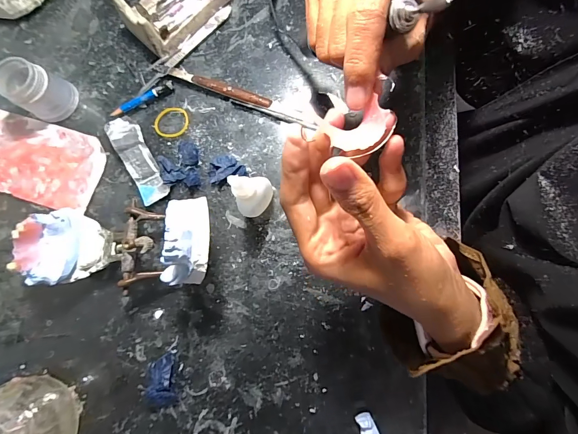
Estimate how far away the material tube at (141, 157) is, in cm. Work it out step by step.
Endpoints: (116, 118), (158, 201)
Actual size ≈ 8.6 cm
Apparent size = sqrt((158 - 116)^2 + (201 - 118)^2) = 93 px
Focal length ≈ 340 px
Distance from the camera = focal length * actual size / apparent size = 340 * 8.6 / 93 = 31.4 cm
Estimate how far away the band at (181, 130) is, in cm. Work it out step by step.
Endpoints: (153, 123), (189, 123)
Actual size ≈ 3.5 cm
Apparent size = 189 - 153 = 36 px
Distance from the camera = focal length * actual size / apparent size = 340 * 3.5 / 36 = 33.1 cm
